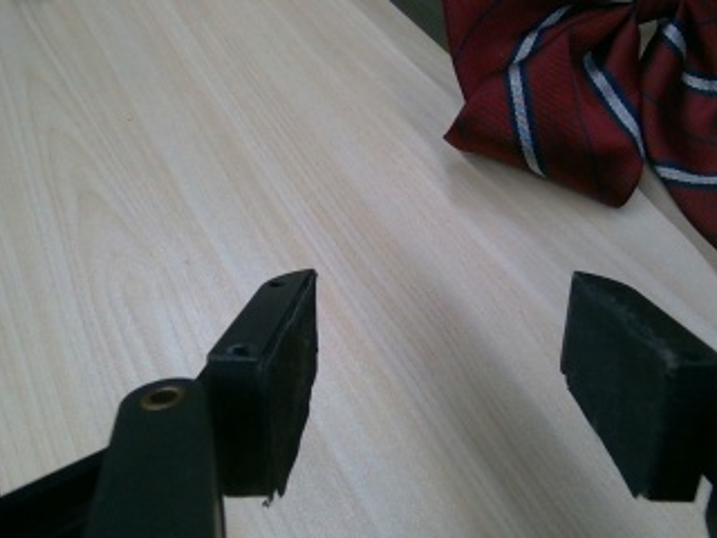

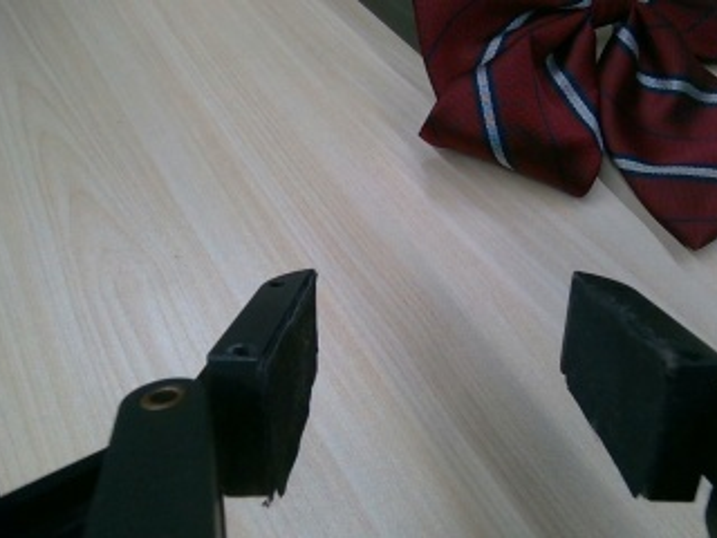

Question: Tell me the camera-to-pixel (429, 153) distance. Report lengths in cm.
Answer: About 19.6 cm

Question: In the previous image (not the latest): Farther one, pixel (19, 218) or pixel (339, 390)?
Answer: Pixel (19, 218)

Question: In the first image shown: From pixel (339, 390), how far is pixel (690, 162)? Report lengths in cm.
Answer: About 13.9 cm

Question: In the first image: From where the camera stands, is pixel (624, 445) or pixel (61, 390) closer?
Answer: Pixel (624, 445)

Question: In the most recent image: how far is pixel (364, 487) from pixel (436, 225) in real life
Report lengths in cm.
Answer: About 9.5 cm

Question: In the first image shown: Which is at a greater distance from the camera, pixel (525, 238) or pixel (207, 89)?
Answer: Pixel (207, 89)

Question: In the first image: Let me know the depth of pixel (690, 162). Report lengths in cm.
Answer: About 15.3 cm

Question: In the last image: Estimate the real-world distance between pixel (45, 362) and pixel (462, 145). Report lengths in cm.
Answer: About 18.0 cm

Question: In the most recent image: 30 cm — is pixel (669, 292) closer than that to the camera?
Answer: Yes

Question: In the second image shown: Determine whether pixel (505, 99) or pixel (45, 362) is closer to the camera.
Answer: Pixel (505, 99)

